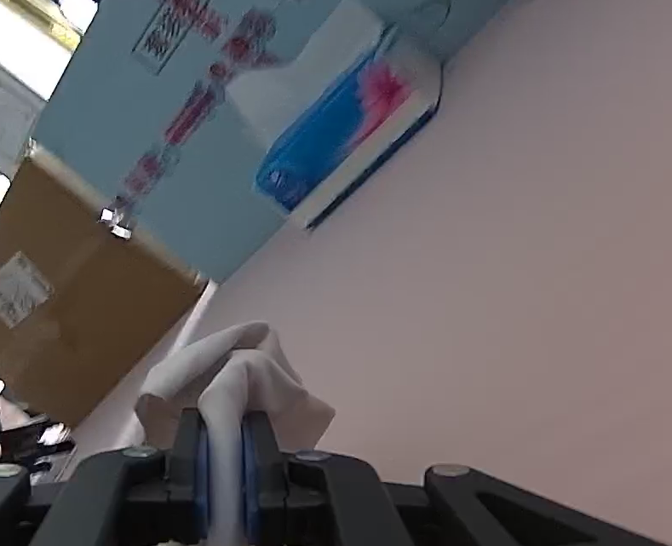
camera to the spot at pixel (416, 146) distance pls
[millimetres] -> 435 mm
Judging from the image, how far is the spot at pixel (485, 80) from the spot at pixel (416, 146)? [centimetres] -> 6.8 cm
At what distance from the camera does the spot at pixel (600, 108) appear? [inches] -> 9.6 in
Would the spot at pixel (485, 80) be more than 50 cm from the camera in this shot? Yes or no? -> no
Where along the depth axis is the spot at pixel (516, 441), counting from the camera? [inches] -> 6.4 in
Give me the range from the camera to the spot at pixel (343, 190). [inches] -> 19.4 in
